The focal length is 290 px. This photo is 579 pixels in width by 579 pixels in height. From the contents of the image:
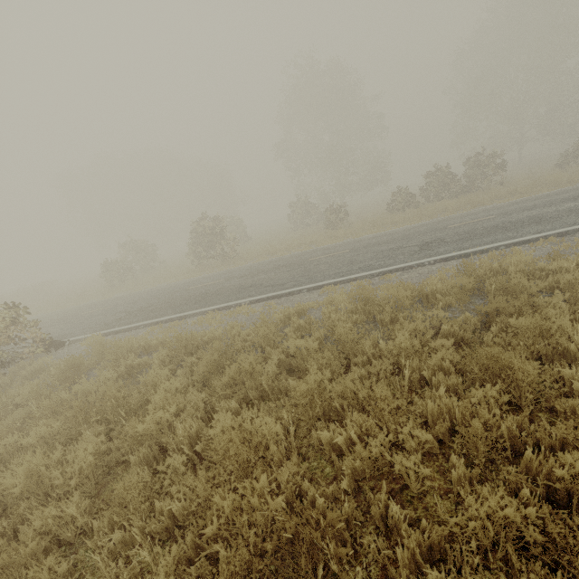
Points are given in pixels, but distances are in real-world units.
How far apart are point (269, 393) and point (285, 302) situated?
439cm

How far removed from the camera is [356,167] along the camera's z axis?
34844 mm

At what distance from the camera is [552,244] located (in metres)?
7.74

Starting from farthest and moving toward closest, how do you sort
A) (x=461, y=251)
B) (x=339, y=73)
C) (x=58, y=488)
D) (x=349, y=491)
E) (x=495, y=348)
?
(x=339, y=73), (x=461, y=251), (x=58, y=488), (x=495, y=348), (x=349, y=491)

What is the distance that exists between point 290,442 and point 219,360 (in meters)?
2.64

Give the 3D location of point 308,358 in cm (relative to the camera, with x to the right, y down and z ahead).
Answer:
(32, 116, 484)

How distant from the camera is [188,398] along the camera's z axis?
4.63 m

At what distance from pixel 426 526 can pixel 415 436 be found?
2.95 feet

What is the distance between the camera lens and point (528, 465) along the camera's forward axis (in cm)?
257

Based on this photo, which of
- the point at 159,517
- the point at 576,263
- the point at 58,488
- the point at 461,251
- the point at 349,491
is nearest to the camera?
the point at 349,491

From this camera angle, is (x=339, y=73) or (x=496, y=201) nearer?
(x=496, y=201)

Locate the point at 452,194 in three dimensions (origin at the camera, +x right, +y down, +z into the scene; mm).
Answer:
(11361, -6640, 20141)

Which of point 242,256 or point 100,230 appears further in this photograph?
point 100,230

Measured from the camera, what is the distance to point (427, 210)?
57.6ft

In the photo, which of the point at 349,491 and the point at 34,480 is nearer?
the point at 349,491

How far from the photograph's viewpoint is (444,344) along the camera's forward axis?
14.8ft

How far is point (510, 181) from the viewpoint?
20.5 metres

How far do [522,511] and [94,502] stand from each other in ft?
15.2

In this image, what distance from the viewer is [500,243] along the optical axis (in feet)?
27.7

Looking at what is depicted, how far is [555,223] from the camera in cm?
884
